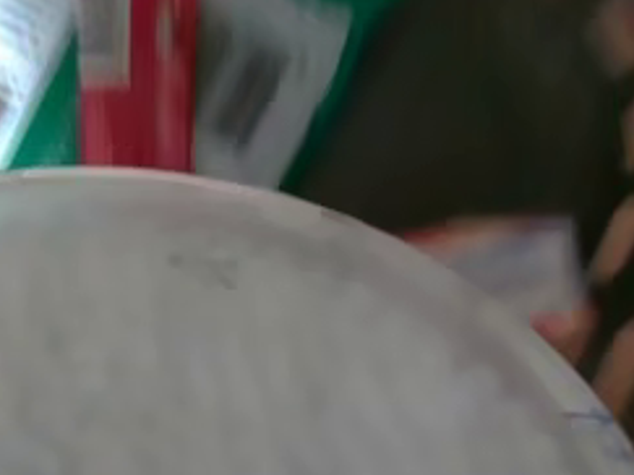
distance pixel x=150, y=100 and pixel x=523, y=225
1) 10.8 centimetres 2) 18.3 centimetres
1
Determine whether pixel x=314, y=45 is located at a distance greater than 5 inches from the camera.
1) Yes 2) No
1
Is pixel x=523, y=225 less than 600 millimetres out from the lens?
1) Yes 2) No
1
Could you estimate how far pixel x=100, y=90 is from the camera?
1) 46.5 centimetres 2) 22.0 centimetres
2
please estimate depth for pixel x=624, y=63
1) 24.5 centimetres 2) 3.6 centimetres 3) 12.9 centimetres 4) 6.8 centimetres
1
